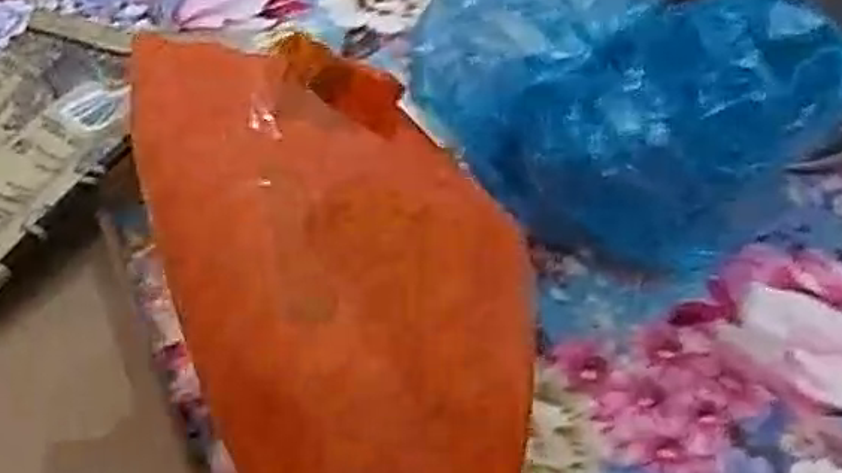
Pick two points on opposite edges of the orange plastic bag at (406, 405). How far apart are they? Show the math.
True span ≈ 4.5 cm
Opposite edges: (224, 441), (531, 381)
Span in pixels = √((531 - 224)² + (441 - 381)²) = 313 px
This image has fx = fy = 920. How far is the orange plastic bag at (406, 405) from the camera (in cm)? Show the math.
Distance from the camera = focal length × true span / span in pixels = 920 × 4.5 / 313 = 13.2 cm
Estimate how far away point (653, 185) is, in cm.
17.2
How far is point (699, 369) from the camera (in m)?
0.174
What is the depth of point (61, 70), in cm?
25.7
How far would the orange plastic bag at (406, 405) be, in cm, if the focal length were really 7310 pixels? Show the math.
Distance from the camera = focal length × true span / span in pixels = 7310 × 4.5 / 313 = 105.1 cm
